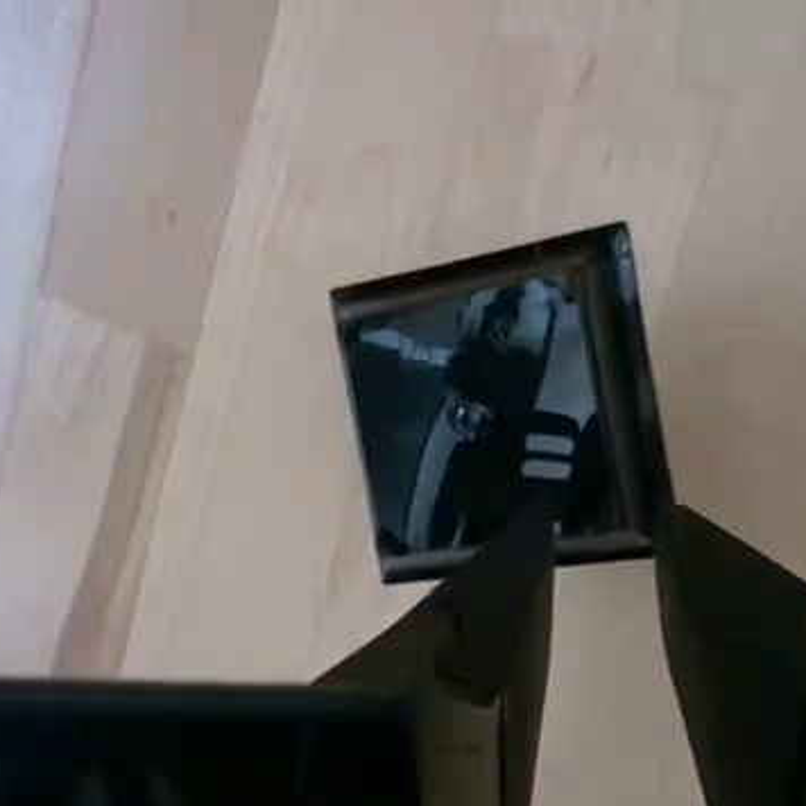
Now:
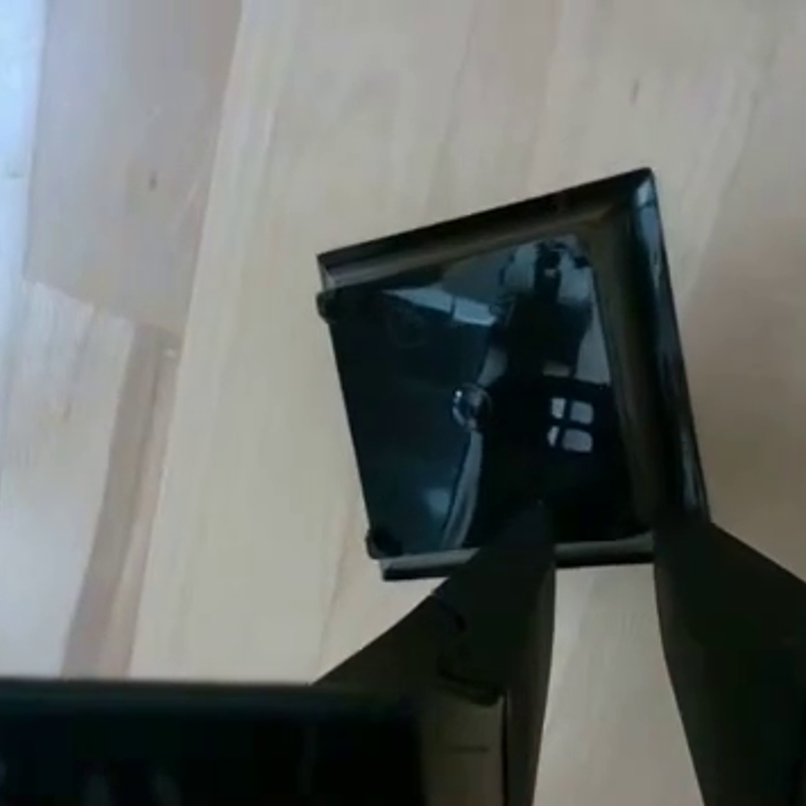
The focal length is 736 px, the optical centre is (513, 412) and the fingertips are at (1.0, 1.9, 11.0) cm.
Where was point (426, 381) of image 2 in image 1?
[432, 399]
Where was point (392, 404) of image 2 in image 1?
[401, 419]
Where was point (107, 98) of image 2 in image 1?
[132, 140]
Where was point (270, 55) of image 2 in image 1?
[287, 117]
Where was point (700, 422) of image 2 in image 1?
[668, 436]
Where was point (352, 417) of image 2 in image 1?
[362, 431]
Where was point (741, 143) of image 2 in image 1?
[696, 205]
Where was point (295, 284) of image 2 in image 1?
[304, 312]
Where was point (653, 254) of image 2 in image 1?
[627, 293]
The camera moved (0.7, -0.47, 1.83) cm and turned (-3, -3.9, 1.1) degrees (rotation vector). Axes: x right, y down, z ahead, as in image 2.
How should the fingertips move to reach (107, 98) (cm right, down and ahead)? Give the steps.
Same point in image 1: (132, 140)
Lens distortion: small
Corrected for the turn = (132, 140) rotated by (3, 3.9, -1.1) degrees = (181, 112)
Shift in x = 181 - 107 = 74 px
Pixels from centre = 181 - 513 = -332 px
Depth = (focal length * move right - pixels from centre * move ahead) / shift = (736 * 0.7 - (-332) * 1.83) / 74 = (515.2 - (-607.56)) / 74 = 1122.76 / 74 = 15.2 cm
Right of the camera: about -8.6 cm
Down from the camera: about -6.5 cm
From the fingertips = (right, down, depth) - fingertips = (-8.6, -6.5, 15.2) - (1.0, 1.9, 11.0) = (-9.6, -8.4, 4.2) cm
If I closed now, would that point be between the fingertips? no
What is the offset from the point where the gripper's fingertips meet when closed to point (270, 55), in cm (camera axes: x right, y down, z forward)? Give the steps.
Same point in image 1: (287, 117)
Lens distortion: small
Corrected for the turn = (287, 117) rotated by (3, 3.9, -1.1) degrees = (330, 81)
Shift in x = 330 - 270 = 60 px
Pixels from centre = 330 - 513 = -183 px
Depth = (focal length * move right - pixels from centre * move ahead) / shift = (736 * 0.7 - (-183) * 1.83) / 60 = (515.2 - (-334.89)) / 60 = 850.09 / 60 = 14.2 cm
Right of the camera = (x - centre x) * depth / focal length = (270 - 513) * 14.2 / 736 = -4.7 cm
Down from the camera = (y - centre y) * depth / focal length = (55 - 412) * 14.2 / 736 = -6.9 cm
From the fingertips = (right, down, depth) - fingertips = (-4.7, -6.9, 14.2) - (1.0, 1.9, 11.0) = (-5.7, -8.8, 3.2) cm
If I closed now, would that point be between the fingertips? no
